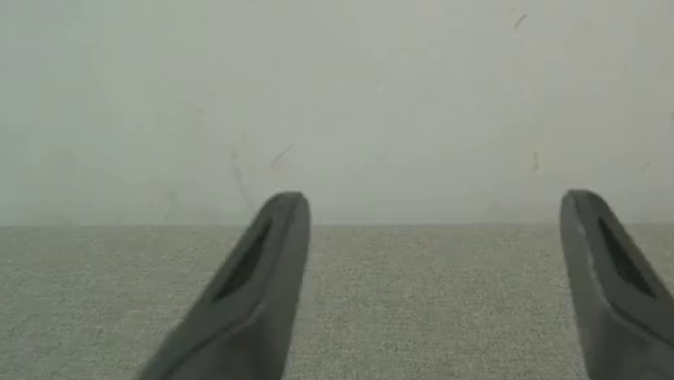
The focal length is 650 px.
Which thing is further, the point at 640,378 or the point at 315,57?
the point at 315,57

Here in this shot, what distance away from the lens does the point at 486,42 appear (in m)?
0.518

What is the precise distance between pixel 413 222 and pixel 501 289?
0.241 metres

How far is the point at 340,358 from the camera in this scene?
322mm

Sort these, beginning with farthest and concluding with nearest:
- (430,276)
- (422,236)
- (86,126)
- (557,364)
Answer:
1. (86,126)
2. (422,236)
3. (430,276)
4. (557,364)

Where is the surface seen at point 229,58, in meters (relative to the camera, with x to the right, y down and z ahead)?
(-0.086, -0.106, 0.541)

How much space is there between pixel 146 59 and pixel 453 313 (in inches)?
13.23

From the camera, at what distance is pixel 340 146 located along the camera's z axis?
1.881ft

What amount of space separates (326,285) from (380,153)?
214mm

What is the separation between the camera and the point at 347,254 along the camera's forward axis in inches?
16.34

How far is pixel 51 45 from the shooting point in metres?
0.545

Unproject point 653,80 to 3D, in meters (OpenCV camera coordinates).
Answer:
(0.273, -0.092, 0.523)

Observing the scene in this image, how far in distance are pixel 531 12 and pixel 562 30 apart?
3.2cm

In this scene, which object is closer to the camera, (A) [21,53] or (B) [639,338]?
(B) [639,338]

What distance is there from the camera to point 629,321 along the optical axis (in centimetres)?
7.5

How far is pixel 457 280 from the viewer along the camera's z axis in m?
0.380

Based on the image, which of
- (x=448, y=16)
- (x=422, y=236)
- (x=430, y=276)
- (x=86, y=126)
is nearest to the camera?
(x=430, y=276)

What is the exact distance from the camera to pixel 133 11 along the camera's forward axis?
1.731 feet

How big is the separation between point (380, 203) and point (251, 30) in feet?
0.620

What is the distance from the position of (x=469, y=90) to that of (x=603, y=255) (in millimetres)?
470

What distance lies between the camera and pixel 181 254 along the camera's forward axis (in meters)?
0.430

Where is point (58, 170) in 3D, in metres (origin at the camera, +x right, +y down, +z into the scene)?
(-0.232, -0.018, 0.601)
